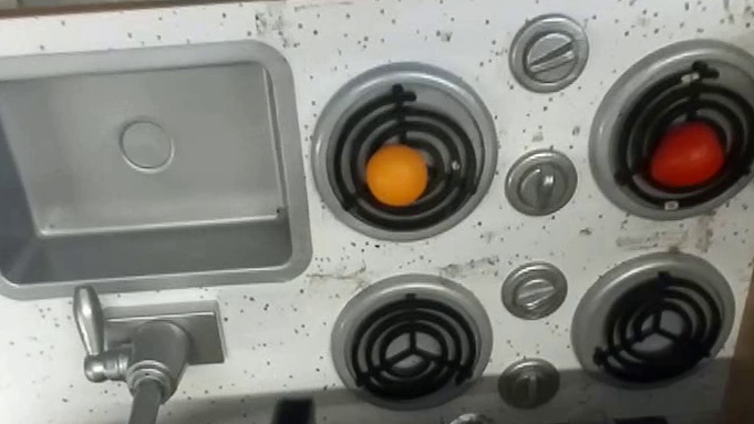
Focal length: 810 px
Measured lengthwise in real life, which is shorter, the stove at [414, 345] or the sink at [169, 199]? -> stove
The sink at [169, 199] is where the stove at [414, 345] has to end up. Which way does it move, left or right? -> left
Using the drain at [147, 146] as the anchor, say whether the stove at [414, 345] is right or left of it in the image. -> right
